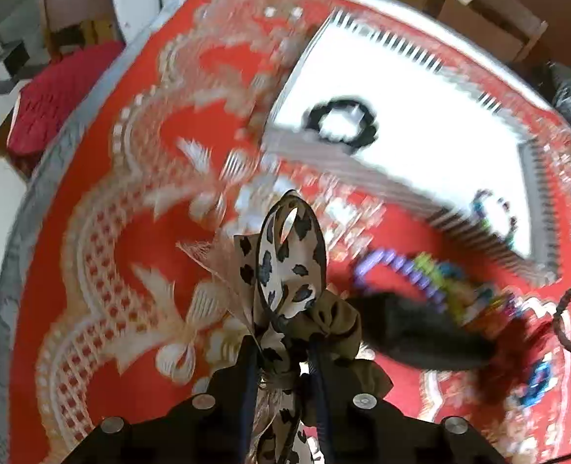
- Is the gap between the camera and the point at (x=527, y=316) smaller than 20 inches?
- yes
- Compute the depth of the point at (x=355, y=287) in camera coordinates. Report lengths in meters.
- about 0.202 meters
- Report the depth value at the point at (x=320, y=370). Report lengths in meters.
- about 0.090 meters
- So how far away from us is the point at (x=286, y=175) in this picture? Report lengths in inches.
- about 8.9 inches
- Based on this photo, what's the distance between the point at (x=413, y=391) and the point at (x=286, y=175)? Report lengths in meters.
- about 0.189 meters
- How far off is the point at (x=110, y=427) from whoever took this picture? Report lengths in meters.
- about 0.058 meters
